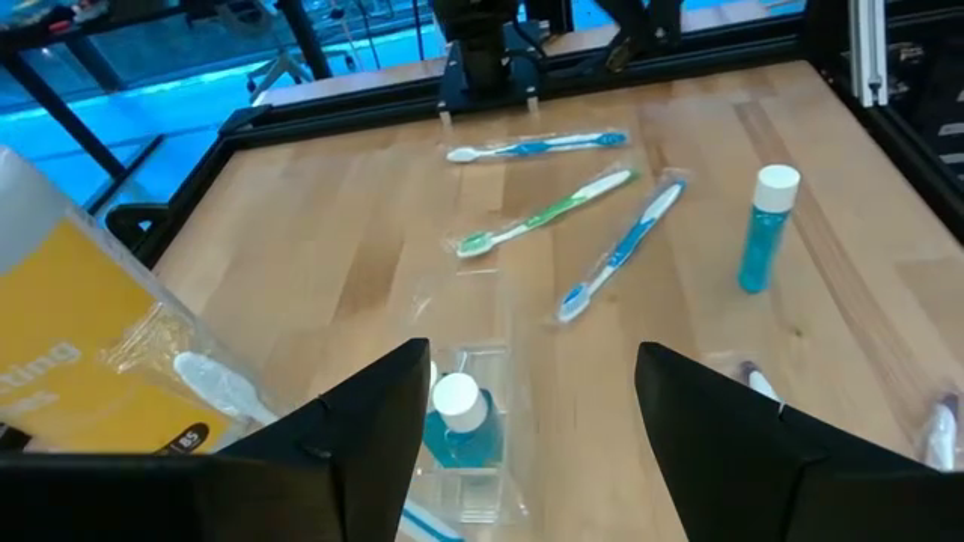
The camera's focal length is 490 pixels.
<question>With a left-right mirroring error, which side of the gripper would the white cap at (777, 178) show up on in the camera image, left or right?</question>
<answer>Left</answer>
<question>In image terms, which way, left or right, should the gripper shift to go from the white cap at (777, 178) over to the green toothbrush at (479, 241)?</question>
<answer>Left</answer>
